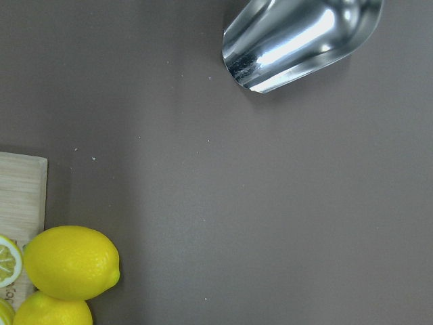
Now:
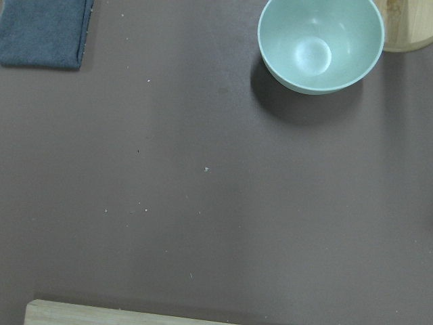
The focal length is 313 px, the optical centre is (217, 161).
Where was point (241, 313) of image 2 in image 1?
out of view
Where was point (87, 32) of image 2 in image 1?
out of view
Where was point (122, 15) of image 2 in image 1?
out of view
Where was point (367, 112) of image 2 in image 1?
out of view
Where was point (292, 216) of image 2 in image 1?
[23, 22]
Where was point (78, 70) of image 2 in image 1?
out of view
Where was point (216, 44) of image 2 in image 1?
out of view
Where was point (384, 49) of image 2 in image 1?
out of view
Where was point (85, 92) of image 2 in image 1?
out of view
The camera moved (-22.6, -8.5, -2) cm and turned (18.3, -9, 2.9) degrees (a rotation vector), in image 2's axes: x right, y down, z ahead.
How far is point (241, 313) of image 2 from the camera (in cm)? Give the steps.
Same point in image 1: out of view, so can't triangulate
Estimated depth ≈ 35.6 cm
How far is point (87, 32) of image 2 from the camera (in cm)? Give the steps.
Same point in image 1: out of view, so can't triangulate
Estimated depth ≈ 42.5 cm
